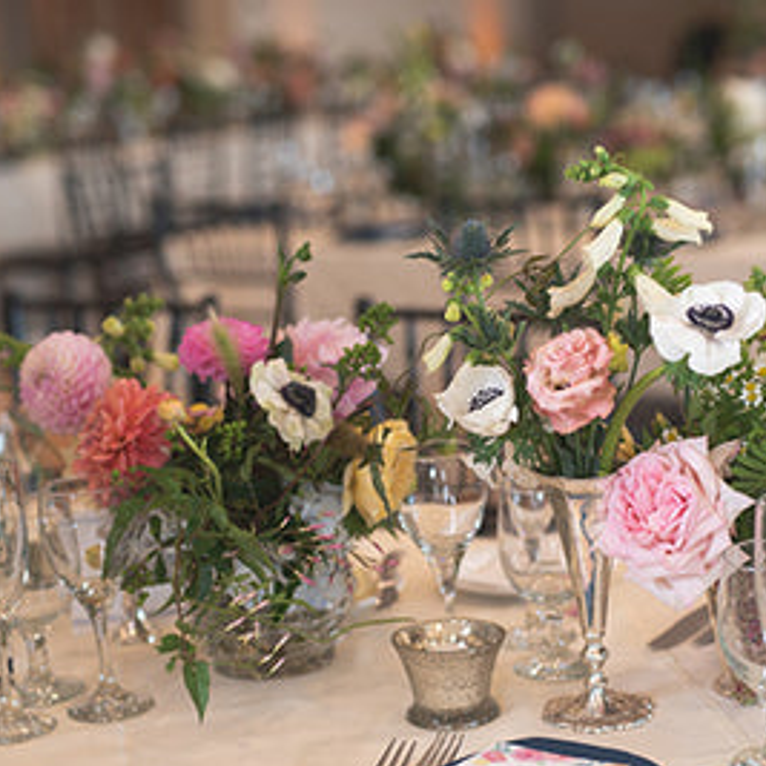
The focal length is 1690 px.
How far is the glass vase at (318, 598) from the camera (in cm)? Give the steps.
Edge pixels: (341, 494), (215, 671)
Actual span ~ 20.4 cm
Span in the image = sqrt((341 - 215)**2 + (671 - 494)**2) = 217 px
Depth = focal length * actual span / span in the image = 1690 * 20.4 / 217 = 158.9 cm
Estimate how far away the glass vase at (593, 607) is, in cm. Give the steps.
Edge pixels: (600, 479), (595, 734)
Actual span ~ 22.3 cm
Span in the image = sqrt((600 - 595)**2 + (734 - 479)**2) = 255 px
Depth = focal length * actual span / span in the image = 1690 * 22.3 / 255 = 147.8 cm
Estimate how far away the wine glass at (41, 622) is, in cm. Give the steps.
Edge pixels: (27, 545), (59, 704)
Actual span ~ 15.3 cm
Span in the image = sqrt((59 - 27)**2 + (704 - 545)**2) = 162 px
Depth = focal length * actual span / span in the image = 1690 * 15.3 / 162 = 159.6 cm
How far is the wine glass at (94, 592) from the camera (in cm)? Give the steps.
Edge pixels: (77, 479), (113, 722)
Actual span ~ 22.2 cm
Span in the image = sqrt((113 - 77)**2 + (722 - 479)**2) = 246 px
Depth = focal length * actual span / span in the image = 1690 * 22.2 / 246 = 152.5 cm
